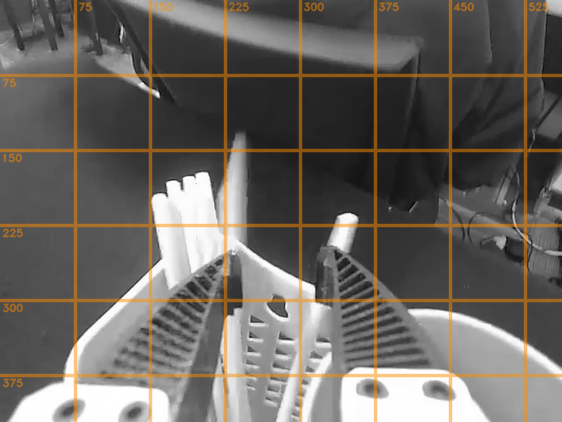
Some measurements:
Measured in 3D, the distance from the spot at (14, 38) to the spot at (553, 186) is 155.7 cm.
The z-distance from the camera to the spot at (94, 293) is 29.8 cm.
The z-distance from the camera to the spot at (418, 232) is 36.1 cm.
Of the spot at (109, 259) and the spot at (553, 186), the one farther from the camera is the spot at (553, 186).
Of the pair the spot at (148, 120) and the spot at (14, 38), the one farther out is the spot at (14, 38).
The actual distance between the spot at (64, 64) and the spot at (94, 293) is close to 31.8 cm.
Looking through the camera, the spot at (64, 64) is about 47.8 cm away.
